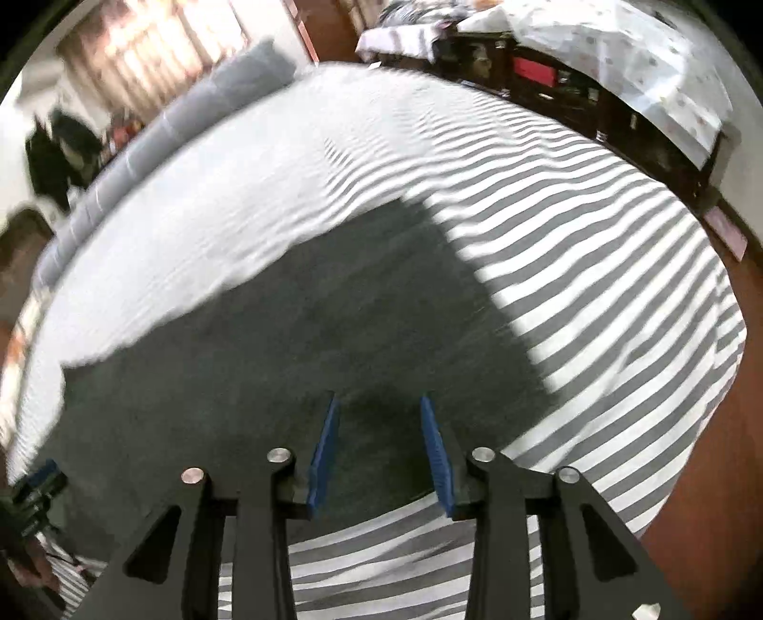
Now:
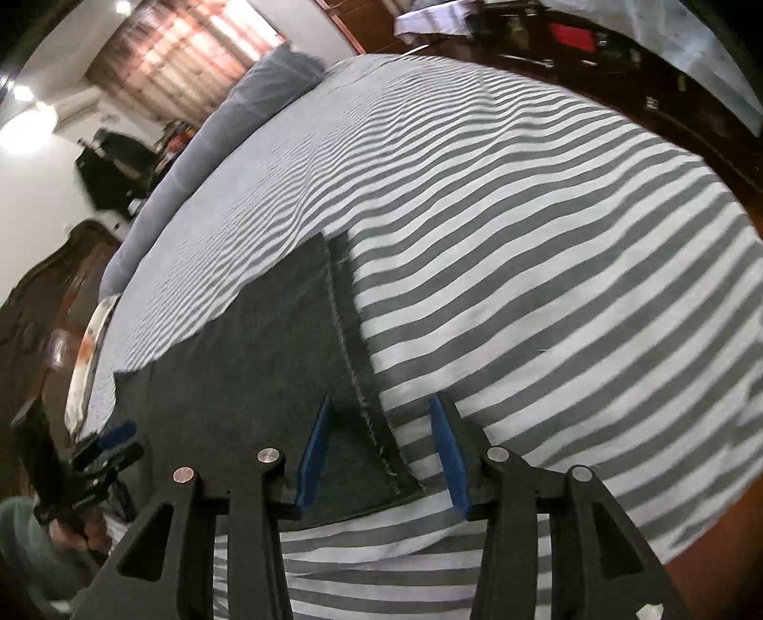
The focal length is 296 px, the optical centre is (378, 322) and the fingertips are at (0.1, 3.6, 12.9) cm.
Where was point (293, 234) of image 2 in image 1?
[340, 203]
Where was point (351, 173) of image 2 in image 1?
[401, 156]
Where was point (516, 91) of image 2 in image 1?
[519, 118]
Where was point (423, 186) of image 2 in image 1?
[477, 177]
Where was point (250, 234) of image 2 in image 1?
[264, 206]
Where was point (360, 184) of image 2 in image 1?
[415, 167]
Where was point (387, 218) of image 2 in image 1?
[456, 196]
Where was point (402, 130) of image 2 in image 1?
[435, 130]
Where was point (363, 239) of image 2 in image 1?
[442, 208]
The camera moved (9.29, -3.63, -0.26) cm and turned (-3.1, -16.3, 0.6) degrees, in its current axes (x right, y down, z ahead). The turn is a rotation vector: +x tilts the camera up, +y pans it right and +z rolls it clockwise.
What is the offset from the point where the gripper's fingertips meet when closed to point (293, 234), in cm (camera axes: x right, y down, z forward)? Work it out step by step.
Match in image 1: (340, 203)
Lens distortion: small
Without the rotation = (340, 203) rotated by (3.1, 16.3, -0.6) degrees = (424, 183)
Disparity in x = 424 - 293 = 131 px
Pixels from centre = 424 - 378 = 46 px
Depth = (focal length * move right - pixels from centre * move ahead) / disparity = (296 * 9.29 - 46 * (-0.26)) / 131 = (2749.84 - (-11.96)) / 131 = 2761.8 / 131 = 21.1 cm
Right of the camera ~ -6.5 cm
Down from the camera ~ -6.7 cm
Offset = (right, down, depth) - fingertips = (-6.5, -6.7, 21.1) - (0.1, 3.6, 12.9) = (-6.6, -10.3, 8.2) cm
Is that point where the fingertips would close? no
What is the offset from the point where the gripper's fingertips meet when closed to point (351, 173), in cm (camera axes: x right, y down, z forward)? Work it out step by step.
Match in image 1: (401, 156)
Lens distortion: large, but it has little effect on this depth
Without the rotation = (401, 156) rotated by (3.1, 16.3, -0.6) degrees = (490, 121)
Disparity in x = 490 - 351 = 139 px
Pixels from centre = 490 - 378 = 112 px
Depth = (focal length * move right - pixels from centre * move ahead) / disparity = (296 * 9.29 - 112 * (-0.26)) / 139 = (2749.84 - (-29.12)) / 139 = 2778.96 / 139 = 20.0 cm
Right of the camera ~ -2.1 cm
Down from the camera ~ -11.1 cm
Offset = (right, down, depth) - fingertips = (-2.1, -11.1, 20.0) - (0.1, 3.6, 12.9) = (-2.2, -14.7, 7.1) cm
Is that point where the fingertips would close? no
